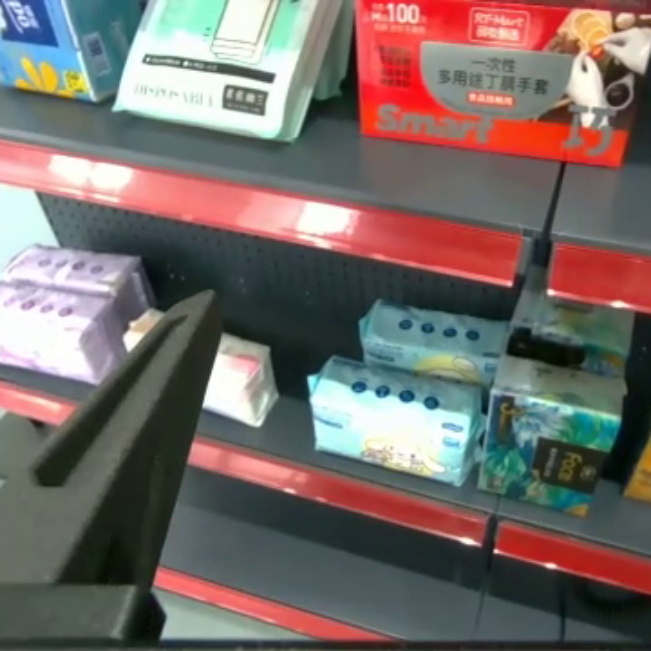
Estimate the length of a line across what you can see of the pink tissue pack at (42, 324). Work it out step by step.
True span ≈ 11.1 cm
Edge pixels: (36, 369), (48, 288)
Span in pixels = √((48 − 36)² + (369 − 288)²) = 82 px
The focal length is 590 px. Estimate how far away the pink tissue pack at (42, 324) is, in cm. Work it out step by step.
Distance from the camera = focal length × true span / span in pixels = 590 × 11.1 / 82 = 79.9 cm
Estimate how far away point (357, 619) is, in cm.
96.3
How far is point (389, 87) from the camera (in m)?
0.51
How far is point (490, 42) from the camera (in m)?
0.47
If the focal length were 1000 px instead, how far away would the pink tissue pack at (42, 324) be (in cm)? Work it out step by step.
Distance from the camera = focal length × true span / span in pixels = 1000 × 11.1 / 82 = 135.4 cm
